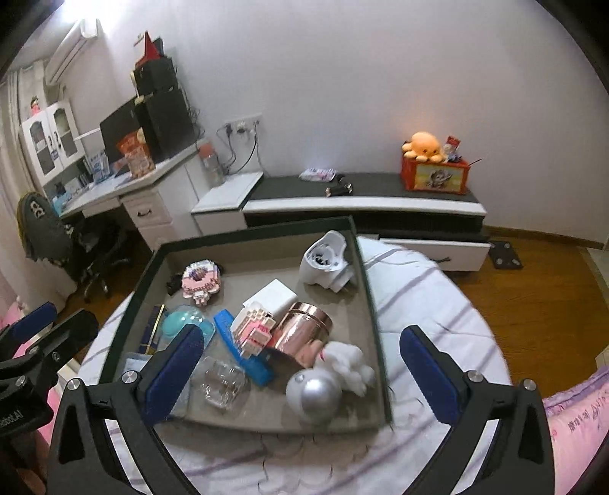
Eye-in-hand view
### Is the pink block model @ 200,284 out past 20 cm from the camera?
yes

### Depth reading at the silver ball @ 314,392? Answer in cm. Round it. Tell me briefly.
About 15 cm from the camera.

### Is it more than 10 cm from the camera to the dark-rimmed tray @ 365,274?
yes

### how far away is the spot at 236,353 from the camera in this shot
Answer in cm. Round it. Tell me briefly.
Roughly 21 cm.

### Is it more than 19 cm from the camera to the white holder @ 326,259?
yes

